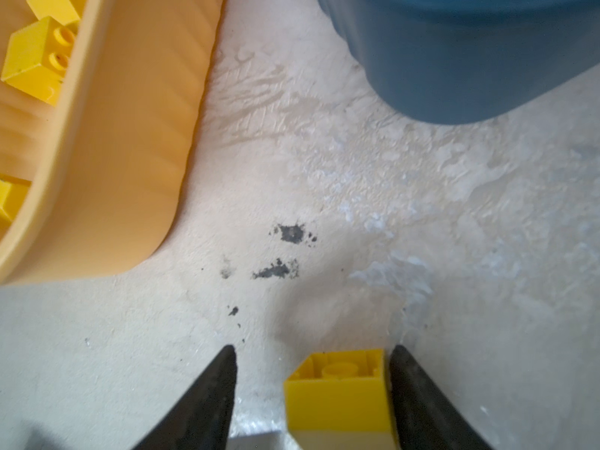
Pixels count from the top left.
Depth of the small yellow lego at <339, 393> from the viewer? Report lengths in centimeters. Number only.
7.6

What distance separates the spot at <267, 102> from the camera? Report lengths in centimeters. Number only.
13.8

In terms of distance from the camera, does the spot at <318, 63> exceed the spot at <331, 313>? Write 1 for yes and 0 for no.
1

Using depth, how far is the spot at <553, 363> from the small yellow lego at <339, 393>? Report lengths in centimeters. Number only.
7.5

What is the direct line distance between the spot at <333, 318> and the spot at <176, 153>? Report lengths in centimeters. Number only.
10.6

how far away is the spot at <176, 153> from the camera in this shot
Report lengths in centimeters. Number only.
13.0

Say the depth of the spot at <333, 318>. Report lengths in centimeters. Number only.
11.0

